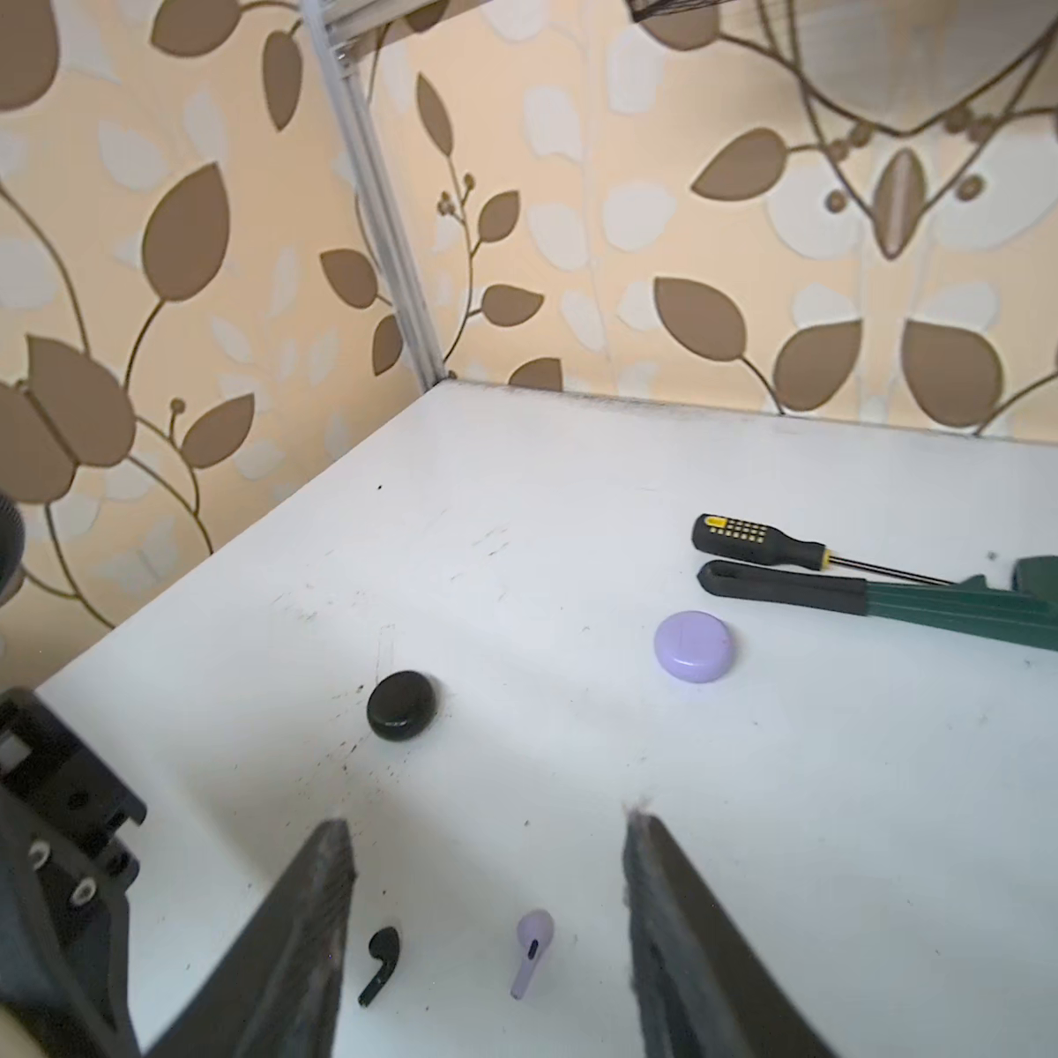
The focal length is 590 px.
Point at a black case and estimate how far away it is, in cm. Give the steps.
Location: (400, 704)
Edge pixels: (379, 682), (425, 728)
Apparent size = √((425 - 379)² + (728 - 682)²) = 65 px
Physical size ≈ 4.7 cm
Distance from the camera = focal length · physical size / apparent size = 590 · 4.7 / 65 = 42.7 cm
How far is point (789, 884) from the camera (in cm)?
28.7
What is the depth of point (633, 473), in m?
0.584
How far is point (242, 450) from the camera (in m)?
0.747
